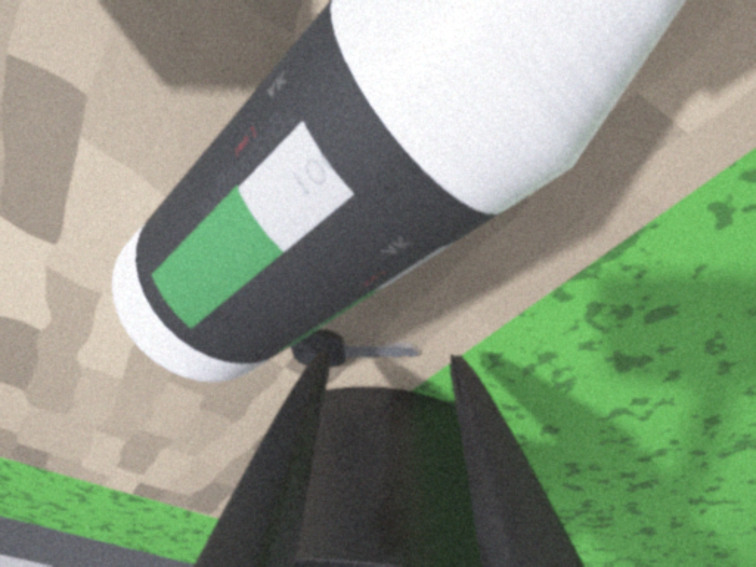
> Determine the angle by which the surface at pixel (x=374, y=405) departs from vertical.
about 11°
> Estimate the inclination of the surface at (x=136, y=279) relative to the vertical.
about 37°
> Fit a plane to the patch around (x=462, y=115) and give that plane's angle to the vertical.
about 82°
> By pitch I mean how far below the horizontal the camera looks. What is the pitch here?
about 44°
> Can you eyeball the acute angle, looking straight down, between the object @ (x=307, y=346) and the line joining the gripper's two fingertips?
about 4°
